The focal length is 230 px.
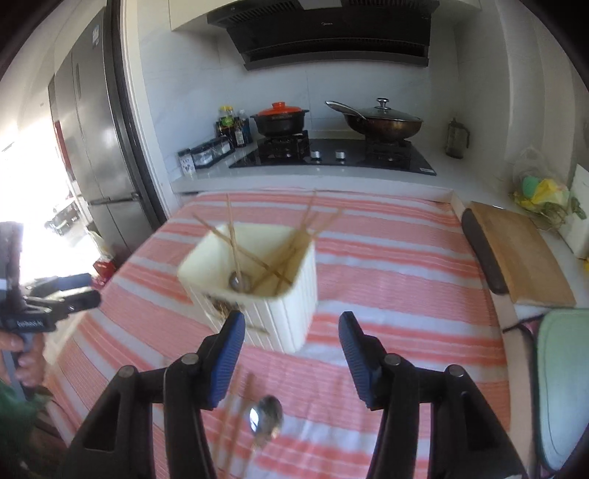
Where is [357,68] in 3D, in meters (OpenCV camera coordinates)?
(0.320, -0.892, 0.776)

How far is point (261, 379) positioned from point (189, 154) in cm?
86.1

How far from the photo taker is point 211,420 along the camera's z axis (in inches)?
8.78

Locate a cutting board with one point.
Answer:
(519,254)

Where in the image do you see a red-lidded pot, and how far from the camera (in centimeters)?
(279, 118), 76.6 centimeters

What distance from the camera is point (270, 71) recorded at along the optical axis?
2.922 feet

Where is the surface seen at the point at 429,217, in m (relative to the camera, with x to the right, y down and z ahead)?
(0.364, -0.099, 0.508)

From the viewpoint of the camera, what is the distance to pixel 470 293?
1.034 ft

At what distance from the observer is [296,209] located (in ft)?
1.95

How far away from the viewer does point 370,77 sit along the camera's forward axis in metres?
0.79

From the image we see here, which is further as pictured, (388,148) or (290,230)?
(388,148)

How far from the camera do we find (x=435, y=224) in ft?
1.58

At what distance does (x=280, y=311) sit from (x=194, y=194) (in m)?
0.77

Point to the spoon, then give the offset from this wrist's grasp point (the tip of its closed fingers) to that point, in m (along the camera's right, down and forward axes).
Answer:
[265, 419], offset (-0.031, 0.156, 0.083)

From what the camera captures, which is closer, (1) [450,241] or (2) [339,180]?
(1) [450,241]

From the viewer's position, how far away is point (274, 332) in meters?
0.26

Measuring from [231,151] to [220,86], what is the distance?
441 millimetres

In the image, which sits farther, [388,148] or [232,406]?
[388,148]

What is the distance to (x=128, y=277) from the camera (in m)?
0.46

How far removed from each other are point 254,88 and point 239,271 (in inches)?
44.56

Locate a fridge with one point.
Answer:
[99,147]

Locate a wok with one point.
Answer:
(383, 120)
